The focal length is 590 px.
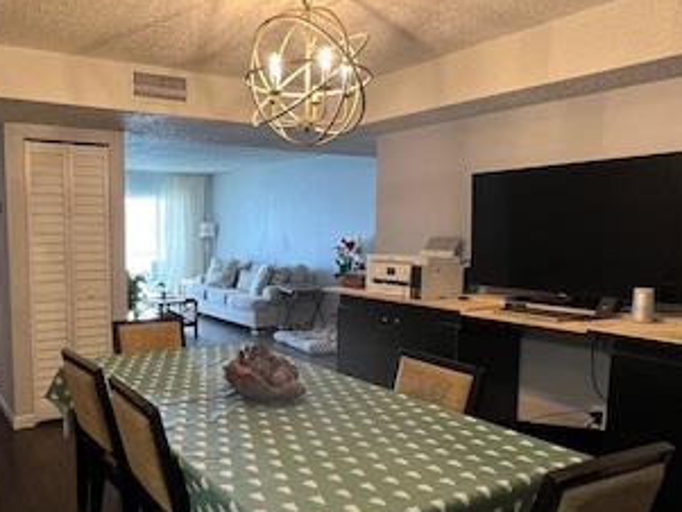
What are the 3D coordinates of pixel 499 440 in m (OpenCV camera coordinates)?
(0.44, 0.55, 1.85)

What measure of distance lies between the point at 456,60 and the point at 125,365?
7.96 feet

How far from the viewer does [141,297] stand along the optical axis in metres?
7.09

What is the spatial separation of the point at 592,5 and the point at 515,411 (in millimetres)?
2186

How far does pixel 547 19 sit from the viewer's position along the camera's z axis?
3.07 metres

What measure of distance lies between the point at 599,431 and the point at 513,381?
52cm

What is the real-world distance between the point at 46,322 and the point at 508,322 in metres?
2.87

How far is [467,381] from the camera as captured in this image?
2.29 meters

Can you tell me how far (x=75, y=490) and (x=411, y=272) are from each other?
7.35ft

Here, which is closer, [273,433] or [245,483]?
[245,483]

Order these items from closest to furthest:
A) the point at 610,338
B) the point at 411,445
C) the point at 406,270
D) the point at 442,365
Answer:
the point at 411,445 → the point at 442,365 → the point at 610,338 → the point at 406,270

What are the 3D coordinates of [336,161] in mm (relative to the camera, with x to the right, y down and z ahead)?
(-125, -1064, 7038)

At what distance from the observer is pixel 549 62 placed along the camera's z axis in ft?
10.3

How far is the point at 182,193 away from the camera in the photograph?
9.36 m

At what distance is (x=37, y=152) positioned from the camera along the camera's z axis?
143 inches

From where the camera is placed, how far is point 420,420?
2.02m

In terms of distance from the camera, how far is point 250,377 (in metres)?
2.10

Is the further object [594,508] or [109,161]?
[109,161]

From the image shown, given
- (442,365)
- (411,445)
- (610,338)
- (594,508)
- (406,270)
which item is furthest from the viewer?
(406,270)

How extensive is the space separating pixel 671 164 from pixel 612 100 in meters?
0.60

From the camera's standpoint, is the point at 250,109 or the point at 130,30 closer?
the point at 130,30

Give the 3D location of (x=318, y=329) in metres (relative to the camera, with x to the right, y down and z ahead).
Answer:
(-0.33, 0.89, 7.08)

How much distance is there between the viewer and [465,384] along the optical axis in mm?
2294
